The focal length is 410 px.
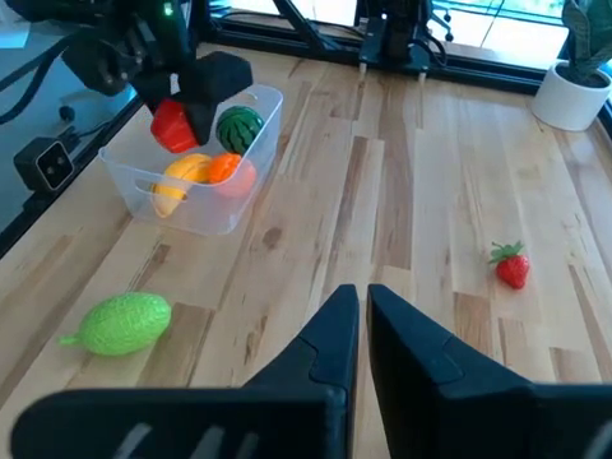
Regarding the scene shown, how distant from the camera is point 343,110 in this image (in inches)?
25.21

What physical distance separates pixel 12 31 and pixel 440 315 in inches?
114.19

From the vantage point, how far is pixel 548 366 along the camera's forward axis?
1.216ft

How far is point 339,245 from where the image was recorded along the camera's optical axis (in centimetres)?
45.4

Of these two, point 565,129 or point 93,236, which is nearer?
point 93,236

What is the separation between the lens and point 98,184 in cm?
49.0

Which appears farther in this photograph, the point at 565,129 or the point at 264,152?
the point at 565,129

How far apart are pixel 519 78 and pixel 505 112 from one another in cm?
11.2

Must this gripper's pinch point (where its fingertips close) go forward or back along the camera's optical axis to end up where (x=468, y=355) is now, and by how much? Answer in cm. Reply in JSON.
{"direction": "back", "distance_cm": 4.2}

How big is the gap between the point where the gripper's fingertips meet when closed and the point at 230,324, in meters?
0.292

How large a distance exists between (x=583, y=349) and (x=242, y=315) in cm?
32.7

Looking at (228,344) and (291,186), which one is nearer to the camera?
(228,344)

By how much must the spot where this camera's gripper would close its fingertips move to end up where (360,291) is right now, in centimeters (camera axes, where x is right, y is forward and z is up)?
(4.0, 30.6, -4.3)

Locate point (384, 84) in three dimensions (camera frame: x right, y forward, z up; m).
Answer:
(0.135, 0.706, 0.249)

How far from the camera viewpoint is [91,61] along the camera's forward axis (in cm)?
33.2

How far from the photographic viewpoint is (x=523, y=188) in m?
0.546

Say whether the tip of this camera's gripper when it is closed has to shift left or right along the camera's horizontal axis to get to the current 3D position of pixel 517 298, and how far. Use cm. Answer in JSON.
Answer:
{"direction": "right", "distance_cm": 20.4}

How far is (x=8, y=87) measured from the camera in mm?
1989

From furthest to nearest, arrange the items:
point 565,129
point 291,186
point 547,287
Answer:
point 565,129
point 291,186
point 547,287

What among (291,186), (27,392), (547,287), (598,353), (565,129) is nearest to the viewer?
(27,392)

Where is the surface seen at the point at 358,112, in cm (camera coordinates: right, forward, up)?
(8.3, 64.1, 18.1)

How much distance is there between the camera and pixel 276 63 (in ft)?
2.392

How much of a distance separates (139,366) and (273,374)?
32.9 centimetres

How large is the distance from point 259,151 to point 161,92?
11.7cm

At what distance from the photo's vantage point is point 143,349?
14.06 inches

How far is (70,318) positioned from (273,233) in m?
0.207

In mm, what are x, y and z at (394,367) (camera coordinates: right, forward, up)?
(17, 77, -26)
